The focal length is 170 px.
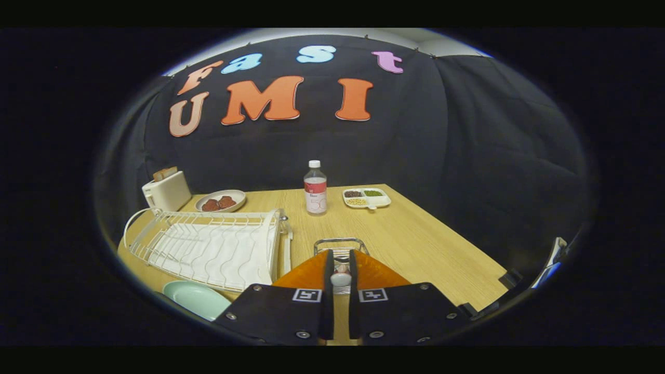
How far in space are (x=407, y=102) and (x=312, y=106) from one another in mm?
447

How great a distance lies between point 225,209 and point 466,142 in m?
1.039

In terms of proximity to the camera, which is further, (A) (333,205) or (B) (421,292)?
(A) (333,205)

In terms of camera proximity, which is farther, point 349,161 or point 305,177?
point 349,161

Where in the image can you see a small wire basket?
(340,246)

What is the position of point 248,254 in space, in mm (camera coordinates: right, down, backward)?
(-190, 150, -309)

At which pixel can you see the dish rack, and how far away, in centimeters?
[208,249], 29.4 centimeters

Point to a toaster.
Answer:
[166, 191]

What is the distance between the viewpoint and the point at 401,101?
64.7cm

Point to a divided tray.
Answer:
[366,198]

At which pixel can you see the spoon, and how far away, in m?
(341, 279), 0.096 m

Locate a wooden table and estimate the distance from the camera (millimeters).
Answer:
(415, 234), 394 millimeters

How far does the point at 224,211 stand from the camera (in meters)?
0.445

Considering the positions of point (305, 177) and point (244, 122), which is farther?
point (244, 122)

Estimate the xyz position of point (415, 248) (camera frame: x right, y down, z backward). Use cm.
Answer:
(18.1, 14.3, -34.1)

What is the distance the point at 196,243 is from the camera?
0.984 ft

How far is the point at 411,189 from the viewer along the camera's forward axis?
0.831m

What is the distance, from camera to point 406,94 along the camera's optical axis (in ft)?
2.078

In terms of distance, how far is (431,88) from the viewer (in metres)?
0.602

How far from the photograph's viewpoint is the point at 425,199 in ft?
2.824

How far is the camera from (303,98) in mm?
585

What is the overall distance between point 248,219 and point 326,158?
430mm

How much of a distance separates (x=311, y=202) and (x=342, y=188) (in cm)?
26.4
